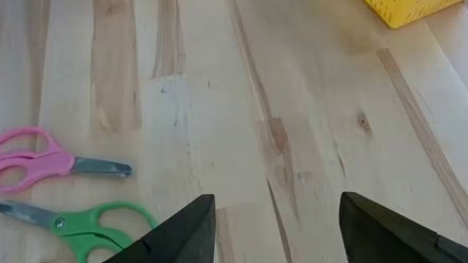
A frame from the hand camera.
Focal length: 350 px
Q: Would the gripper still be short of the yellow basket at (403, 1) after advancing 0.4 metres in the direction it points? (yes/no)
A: no
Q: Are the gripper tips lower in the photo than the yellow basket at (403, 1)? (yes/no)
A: yes
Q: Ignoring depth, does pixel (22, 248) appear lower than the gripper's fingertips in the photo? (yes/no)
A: yes
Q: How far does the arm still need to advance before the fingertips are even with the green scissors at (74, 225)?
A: 0.110 metres
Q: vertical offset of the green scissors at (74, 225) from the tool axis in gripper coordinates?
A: down 0.075 metres
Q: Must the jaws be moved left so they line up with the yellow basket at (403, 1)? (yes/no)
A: no
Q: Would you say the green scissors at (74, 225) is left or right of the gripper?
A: left
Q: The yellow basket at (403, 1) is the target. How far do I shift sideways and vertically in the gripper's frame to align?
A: right 0.113 metres, then up 0.073 metres
